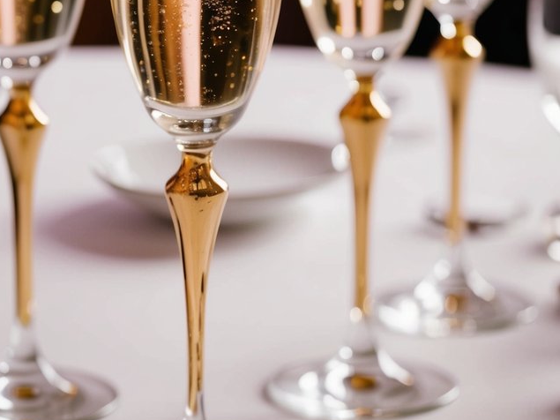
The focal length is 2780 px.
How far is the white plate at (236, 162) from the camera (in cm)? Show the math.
Endpoints: (93, 168), (346, 168)
Physical span: about 10.3 cm
Apparent span = 346 - 93 = 253 px
Distance = focal length * physical span / apparent span = 2780 * 10.3 / 253 = 113.2 cm
